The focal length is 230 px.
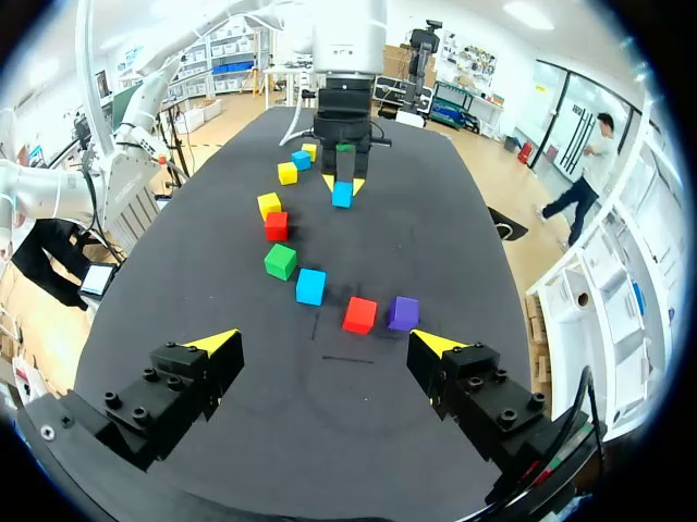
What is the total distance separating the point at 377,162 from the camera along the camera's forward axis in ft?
1.62

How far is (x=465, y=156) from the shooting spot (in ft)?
7.65

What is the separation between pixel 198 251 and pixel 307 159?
0.904 feet

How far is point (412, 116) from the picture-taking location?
194.5cm

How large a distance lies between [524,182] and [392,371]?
134.90 inches

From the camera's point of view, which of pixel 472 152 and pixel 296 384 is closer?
pixel 296 384

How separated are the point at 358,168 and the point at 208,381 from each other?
33.8 centimetres

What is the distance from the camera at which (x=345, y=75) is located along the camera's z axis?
0.731 feet

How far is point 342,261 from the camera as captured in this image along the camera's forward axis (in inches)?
12.43

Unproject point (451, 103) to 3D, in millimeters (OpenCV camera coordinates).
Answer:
(1971, -2540, 2907)

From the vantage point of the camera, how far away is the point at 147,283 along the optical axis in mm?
260

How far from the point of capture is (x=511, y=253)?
4.635 feet

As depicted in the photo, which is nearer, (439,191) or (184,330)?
(184,330)

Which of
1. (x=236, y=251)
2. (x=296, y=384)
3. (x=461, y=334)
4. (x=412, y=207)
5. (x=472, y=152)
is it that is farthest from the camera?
(x=472, y=152)

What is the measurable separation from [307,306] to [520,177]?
3.48m

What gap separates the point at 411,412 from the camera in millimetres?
195

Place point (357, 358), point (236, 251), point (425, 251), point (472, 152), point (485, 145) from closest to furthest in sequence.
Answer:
point (357, 358)
point (236, 251)
point (425, 251)
point (472, 152)
point (485, 145)

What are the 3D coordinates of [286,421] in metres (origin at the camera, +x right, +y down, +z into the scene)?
(-0.048, 0.170, 0.185)

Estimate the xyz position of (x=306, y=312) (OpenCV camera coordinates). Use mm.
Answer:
(-33, 70, 265)

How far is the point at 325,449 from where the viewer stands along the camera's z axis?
0.551 feet

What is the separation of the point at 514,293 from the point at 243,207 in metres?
0.49

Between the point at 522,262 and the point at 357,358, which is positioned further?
the point at 522,262

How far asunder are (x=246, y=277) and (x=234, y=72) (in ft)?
13.74
